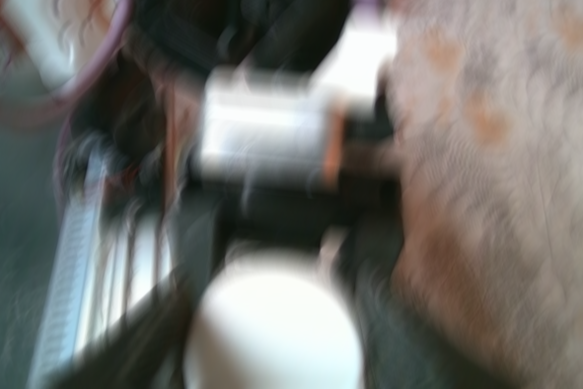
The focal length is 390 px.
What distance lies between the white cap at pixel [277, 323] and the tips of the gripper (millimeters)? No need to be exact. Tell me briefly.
It measures 14 millimeters.
